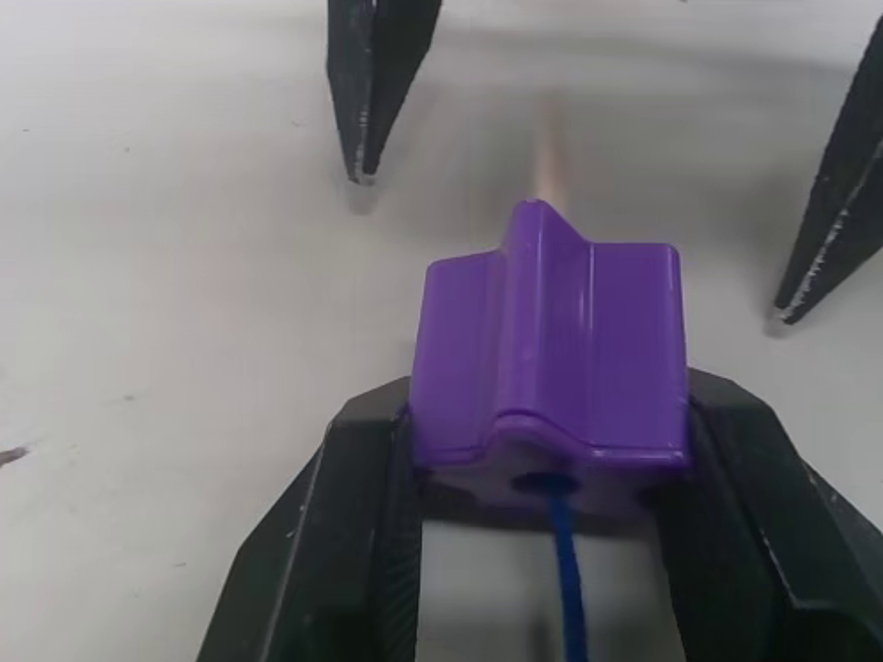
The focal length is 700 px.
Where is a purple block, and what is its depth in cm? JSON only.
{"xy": [550, 354], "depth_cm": 7.6}
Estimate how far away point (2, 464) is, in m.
0.100
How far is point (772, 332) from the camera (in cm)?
11.0
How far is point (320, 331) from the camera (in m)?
0.111
